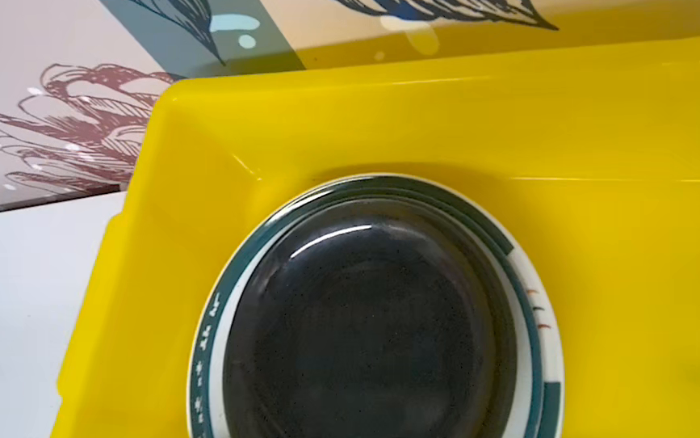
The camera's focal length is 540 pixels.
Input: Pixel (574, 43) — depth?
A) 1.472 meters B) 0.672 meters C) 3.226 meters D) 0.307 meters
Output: D)
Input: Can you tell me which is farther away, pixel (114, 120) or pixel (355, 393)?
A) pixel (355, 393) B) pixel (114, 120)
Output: B)
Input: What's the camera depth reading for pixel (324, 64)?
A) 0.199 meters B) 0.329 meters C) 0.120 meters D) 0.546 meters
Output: B)
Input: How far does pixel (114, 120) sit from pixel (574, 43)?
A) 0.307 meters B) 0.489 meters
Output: A)
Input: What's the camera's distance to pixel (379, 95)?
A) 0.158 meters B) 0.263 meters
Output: B)
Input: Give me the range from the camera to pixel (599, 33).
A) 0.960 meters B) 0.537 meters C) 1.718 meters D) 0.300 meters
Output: D)
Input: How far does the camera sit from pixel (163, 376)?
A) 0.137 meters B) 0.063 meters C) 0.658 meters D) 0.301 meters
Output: D)
